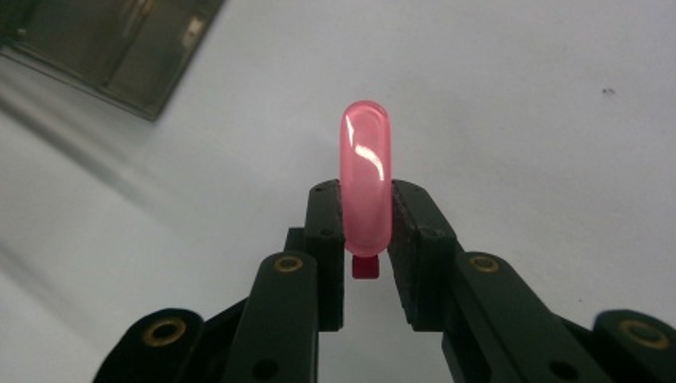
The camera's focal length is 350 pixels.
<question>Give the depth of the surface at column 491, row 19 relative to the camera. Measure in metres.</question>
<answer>Roughly 0.149 m from the viewpoint.</answer>
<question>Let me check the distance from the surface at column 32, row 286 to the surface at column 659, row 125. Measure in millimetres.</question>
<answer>Looks like 295 mm.</answer>
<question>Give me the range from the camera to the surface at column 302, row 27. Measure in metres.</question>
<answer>Approximately 0.164 m.</answer>
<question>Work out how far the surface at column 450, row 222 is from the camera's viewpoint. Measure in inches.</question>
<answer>Somewhere near 5.7 in.</answer>
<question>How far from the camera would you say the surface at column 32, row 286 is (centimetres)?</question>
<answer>That's 17.8 cm.</answer>
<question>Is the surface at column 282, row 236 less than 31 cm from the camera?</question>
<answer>yes</answer>
